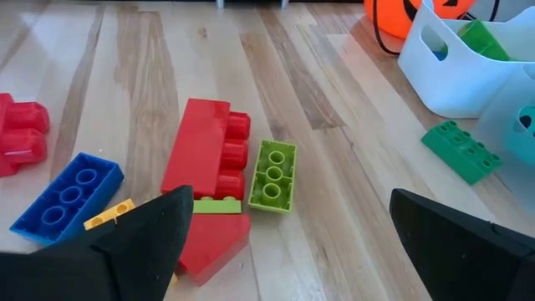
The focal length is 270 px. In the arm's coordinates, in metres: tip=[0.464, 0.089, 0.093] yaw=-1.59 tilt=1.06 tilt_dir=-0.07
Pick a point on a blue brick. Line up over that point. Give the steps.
Blue brick: at (75, 197)
Going straight down, the gripper lands at: (268, 274)
Offset right in the picture ~ -0.141 m
Offset up in the picture ~ 0.041 m
Picture right, in the arm's axes = (cos(yaw), sin(yaw)) = (cos(-1.59), sin(-1.59)) = (-0.019, -1.000)
Picture up, in the arm's axes = (-sin(yaw), cos(yaw)) = (1.000, -0.019)
Move = offset right * picture right + offset up * picture up = -0.141 * (-0.019, -1.000) + 0.041 * (1.000, -0.019) = (0.044, 0.140) m
Target = tip + move = (0.464, 0.089) + (0.044, 0.140) = (0.508, 0.229) m
Distance to move = sqrt(0.044**2 + 0.140**2) = 0.147 m
Lined up already (within 0.02 m)? 0.147 >= 0.02, so no
